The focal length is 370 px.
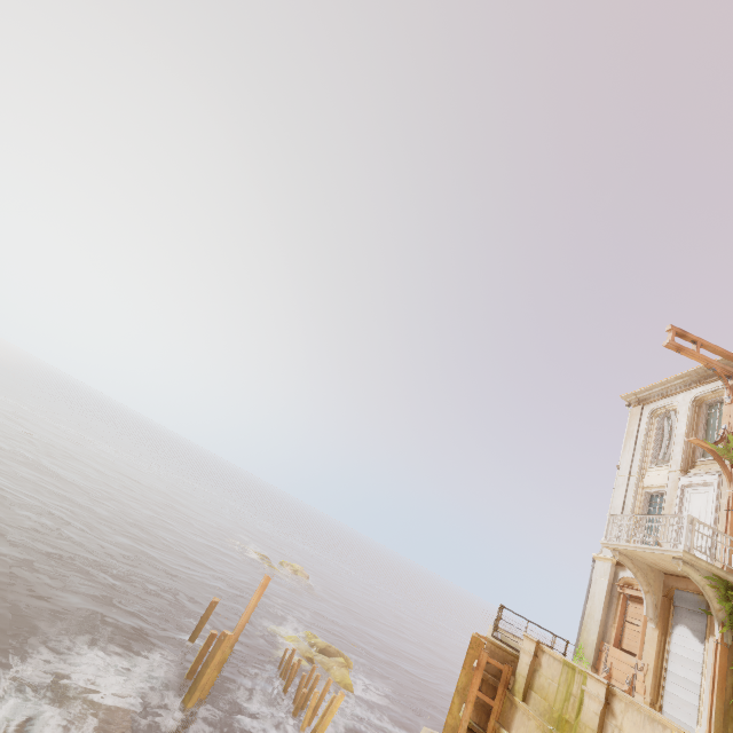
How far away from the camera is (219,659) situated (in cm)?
1569

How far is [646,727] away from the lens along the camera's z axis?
7.46 m

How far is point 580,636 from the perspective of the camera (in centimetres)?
1541

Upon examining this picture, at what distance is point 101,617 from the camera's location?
19.4 metres

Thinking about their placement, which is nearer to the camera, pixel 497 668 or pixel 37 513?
pixel 497 668

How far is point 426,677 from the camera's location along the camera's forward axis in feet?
130

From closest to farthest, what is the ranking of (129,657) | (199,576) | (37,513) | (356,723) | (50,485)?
(129,657)
(356,723)
(37,513)
(199,576)
(50,485)

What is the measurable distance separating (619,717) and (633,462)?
1214cm

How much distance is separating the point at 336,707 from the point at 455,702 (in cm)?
779

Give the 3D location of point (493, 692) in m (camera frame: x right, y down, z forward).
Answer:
(3.77, 9.70, 10.91)

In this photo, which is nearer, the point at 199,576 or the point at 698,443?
the point at 698,443

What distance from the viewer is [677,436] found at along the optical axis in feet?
51.2

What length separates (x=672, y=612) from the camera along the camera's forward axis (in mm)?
12469

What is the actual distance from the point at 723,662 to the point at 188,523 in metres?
54.7

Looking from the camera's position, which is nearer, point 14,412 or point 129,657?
point 129,657

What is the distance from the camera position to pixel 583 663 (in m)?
14.3

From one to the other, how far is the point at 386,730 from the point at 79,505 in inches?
1260

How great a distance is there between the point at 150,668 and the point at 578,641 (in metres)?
19.6

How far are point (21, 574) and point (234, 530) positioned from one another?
157 ft

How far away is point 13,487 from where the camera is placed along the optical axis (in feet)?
99.3

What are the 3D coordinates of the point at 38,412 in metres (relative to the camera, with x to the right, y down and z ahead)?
(-67.99, 9.61, 75.94)

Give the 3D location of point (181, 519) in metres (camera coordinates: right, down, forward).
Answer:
(-25.74, 21.28, 51.00)

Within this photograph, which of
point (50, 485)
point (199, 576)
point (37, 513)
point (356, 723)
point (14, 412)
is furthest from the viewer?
point (14, 412)
